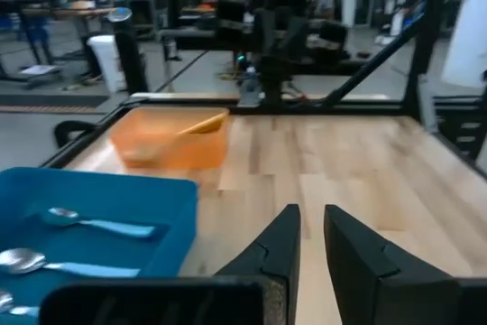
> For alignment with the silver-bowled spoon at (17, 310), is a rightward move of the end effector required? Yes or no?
No
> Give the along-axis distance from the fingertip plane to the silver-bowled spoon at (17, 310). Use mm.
About 108 millimeters.
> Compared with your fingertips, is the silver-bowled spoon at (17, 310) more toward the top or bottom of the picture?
Bottom.
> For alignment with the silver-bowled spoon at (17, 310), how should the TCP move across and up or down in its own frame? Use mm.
258 millimeters to the left, 162 millimeters down.
